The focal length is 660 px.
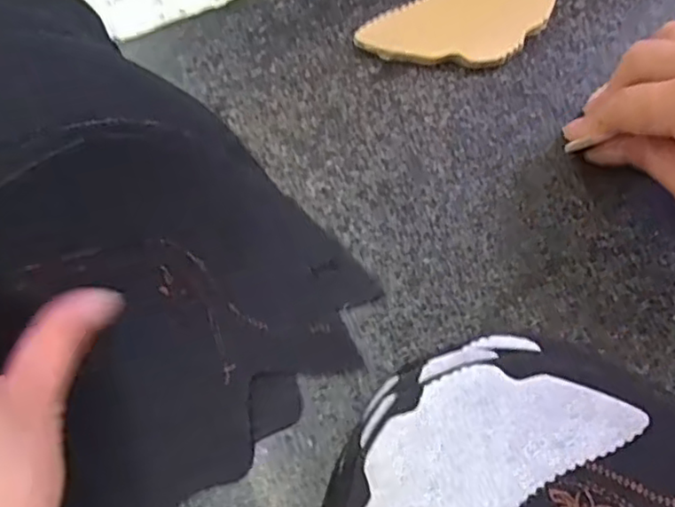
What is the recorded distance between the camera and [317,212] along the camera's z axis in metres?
0.334

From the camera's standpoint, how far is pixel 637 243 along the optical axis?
31.2cm

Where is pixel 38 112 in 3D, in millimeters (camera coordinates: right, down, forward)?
(-136, -65, 325)

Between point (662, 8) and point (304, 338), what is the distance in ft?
0.902

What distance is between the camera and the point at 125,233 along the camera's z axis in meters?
0.310

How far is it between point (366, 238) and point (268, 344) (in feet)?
0.228

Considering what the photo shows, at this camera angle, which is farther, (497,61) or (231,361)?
(497,61)

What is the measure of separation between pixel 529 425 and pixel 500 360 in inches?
1.10

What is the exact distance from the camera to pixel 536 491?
0.245m

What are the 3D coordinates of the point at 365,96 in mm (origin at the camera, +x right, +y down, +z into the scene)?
(16, -84, 354)

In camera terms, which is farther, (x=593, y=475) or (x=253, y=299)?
(x=253, y=299)

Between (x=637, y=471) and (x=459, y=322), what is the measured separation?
102 millimetres

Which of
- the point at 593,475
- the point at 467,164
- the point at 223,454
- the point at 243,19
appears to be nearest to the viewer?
the point at 593,475

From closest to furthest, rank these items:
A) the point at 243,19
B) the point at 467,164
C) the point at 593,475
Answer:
1. the point at 593,475
2. the point at 467,164
3. the point at 243,19

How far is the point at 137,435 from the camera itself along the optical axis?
30.1 centimetres

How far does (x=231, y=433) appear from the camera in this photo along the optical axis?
0.981 ft

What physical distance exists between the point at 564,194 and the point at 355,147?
111 millimetres

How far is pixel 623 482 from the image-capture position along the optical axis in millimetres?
243

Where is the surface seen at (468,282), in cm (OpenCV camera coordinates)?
(6.5, 1.4, 31.4)

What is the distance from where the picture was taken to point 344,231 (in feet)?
1.080

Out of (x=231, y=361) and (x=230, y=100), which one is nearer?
(x=231, y=361)

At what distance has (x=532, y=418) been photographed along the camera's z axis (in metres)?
0.253

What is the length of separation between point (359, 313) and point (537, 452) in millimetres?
105
